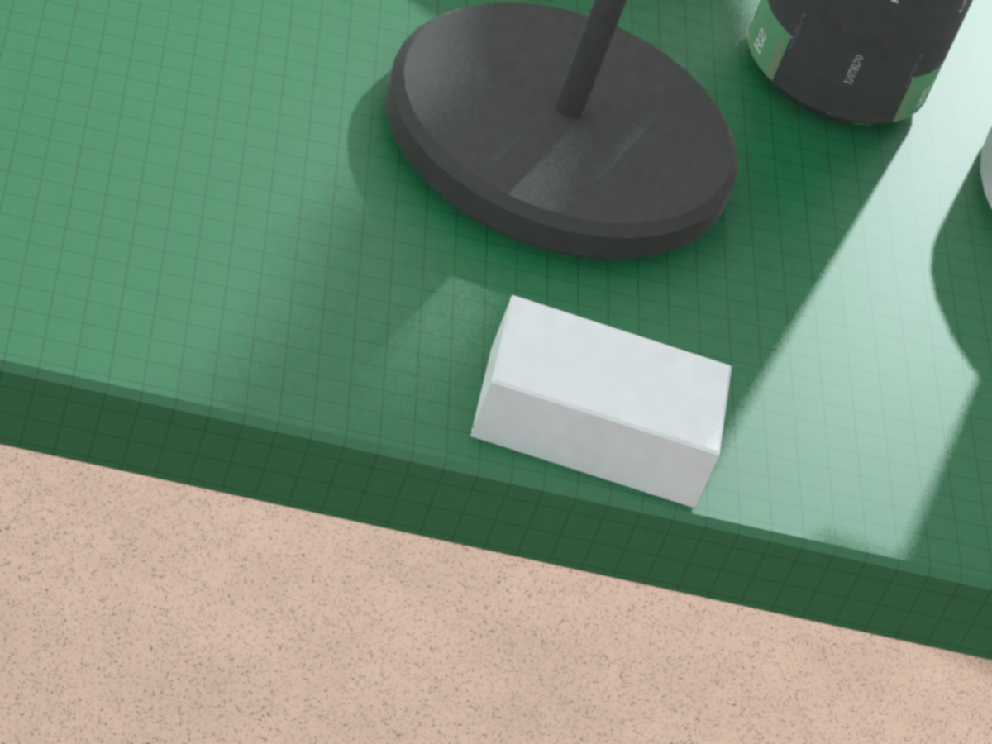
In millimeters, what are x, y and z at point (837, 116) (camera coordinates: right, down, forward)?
(108, -81, 1000)

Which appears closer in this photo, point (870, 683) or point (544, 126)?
point (544, 126)

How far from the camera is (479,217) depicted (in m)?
0.91

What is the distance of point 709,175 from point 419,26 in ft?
0.33

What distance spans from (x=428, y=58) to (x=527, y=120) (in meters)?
0.04

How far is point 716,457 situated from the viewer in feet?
2.76

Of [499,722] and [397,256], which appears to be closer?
[397,256]

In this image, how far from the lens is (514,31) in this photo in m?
0.97

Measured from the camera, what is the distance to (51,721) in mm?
1978

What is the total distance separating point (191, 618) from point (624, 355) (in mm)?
1250

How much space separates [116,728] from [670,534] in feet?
3.88

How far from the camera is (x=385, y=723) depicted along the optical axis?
6.744 feet

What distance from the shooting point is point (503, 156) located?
0.92 m

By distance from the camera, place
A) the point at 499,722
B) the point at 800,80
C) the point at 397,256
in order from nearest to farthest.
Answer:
the point at 397,256
the point at 800,80
the point at 499,722

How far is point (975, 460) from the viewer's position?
2.964 feet

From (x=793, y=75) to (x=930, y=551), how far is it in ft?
0.64

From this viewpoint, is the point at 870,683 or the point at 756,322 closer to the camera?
the point at 756,322

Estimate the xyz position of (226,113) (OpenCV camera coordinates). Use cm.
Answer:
(-7.9, -7.6, 92.3)

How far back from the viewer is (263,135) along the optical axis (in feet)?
3.02

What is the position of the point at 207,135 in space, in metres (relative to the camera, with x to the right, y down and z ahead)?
(-0.084, -0.068, 0.913)

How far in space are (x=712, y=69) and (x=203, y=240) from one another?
21.0 cm

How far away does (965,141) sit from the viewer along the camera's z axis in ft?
3.35

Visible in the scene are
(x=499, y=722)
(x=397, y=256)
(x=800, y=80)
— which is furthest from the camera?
(x=499, y=722)
